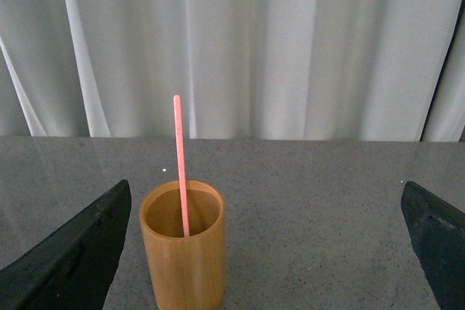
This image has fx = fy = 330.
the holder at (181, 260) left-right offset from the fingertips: Left by 5.4cm.
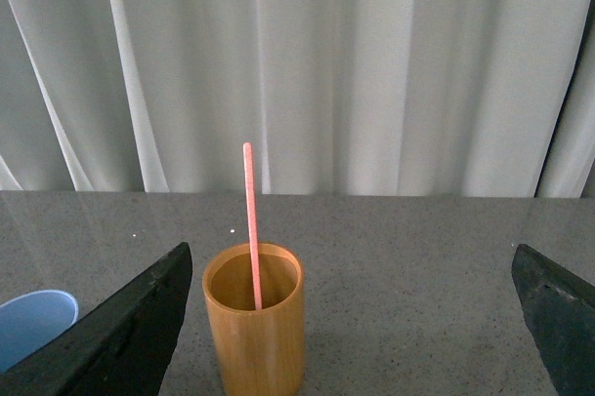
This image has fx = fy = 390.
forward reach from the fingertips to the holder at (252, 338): 11.0cm.
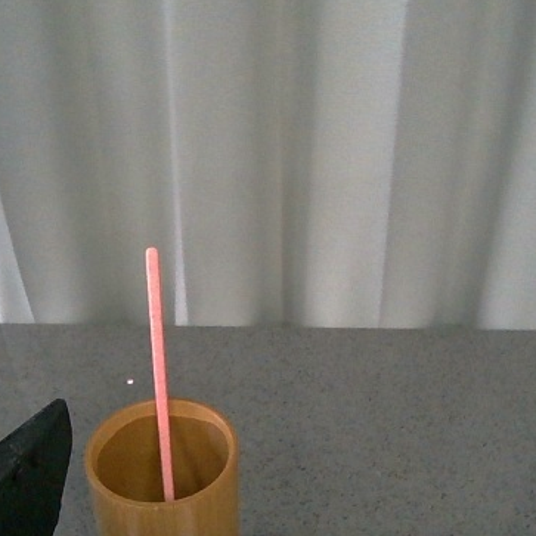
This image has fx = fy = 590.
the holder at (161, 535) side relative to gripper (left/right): Left.
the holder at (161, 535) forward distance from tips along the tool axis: 11.1cm.
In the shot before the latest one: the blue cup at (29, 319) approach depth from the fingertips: 13.9cm.
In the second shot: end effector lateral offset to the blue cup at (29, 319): Left by 24.6cm.
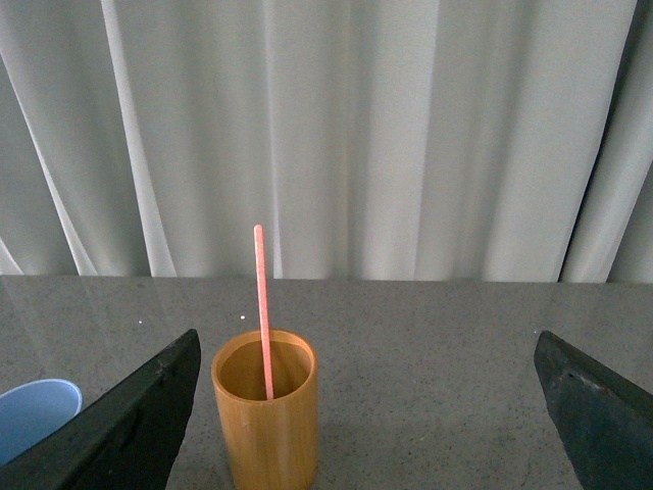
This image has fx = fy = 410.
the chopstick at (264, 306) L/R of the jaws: Left.
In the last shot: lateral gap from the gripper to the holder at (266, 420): Left by 5.1cm.
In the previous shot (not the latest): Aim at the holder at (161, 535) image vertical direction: Down.
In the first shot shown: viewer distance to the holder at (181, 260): 28.9cm.
